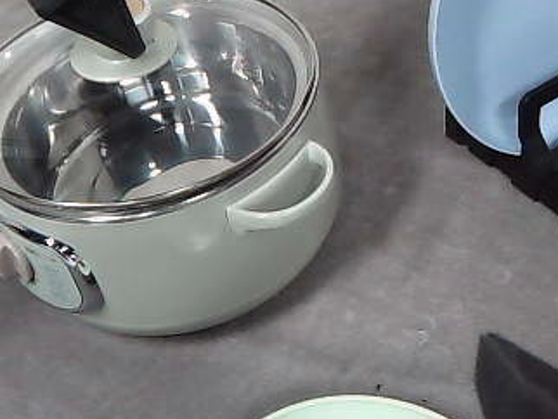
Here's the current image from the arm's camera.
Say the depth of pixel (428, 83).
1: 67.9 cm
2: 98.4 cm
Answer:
1: 67.9 cm
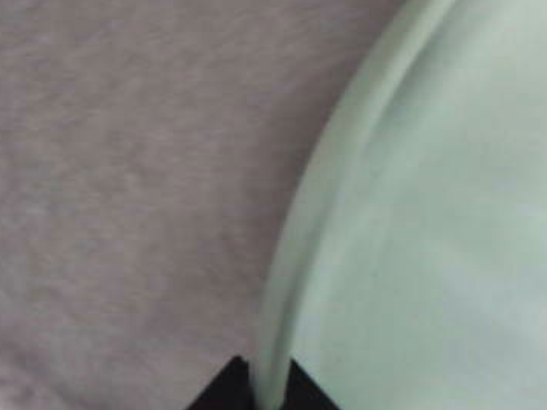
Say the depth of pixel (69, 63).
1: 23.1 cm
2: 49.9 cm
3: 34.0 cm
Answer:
1: 23.1 cm
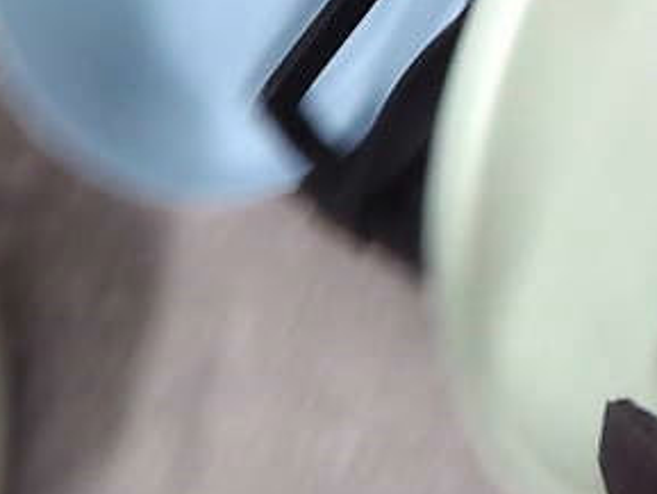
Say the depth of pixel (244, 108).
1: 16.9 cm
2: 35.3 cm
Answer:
2: 35.3 cm
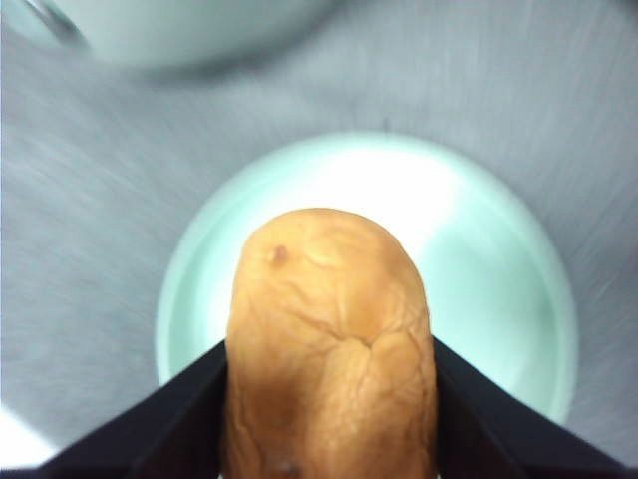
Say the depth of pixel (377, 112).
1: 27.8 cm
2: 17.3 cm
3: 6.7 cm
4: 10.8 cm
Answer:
1: 27.8 cm
